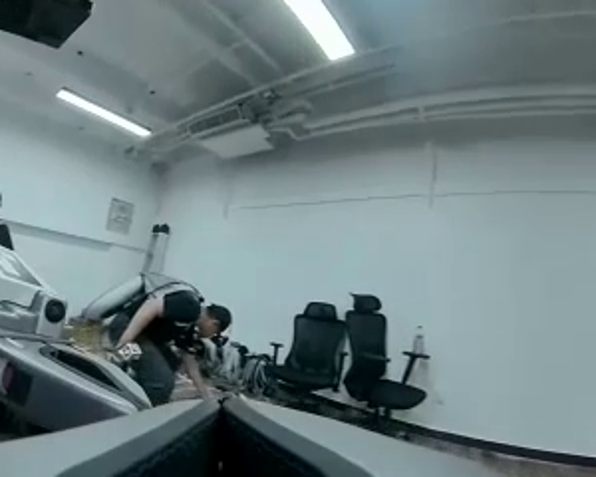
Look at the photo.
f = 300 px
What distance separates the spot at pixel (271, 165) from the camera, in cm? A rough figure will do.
407 cm.
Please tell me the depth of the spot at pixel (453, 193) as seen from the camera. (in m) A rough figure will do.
2.81 m.
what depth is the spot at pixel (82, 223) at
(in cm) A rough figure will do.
405 cm.
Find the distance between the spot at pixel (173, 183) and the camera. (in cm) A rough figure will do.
522 cm.
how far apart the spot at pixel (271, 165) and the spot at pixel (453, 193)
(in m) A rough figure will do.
2.29 m.
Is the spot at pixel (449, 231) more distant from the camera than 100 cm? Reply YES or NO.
YES.
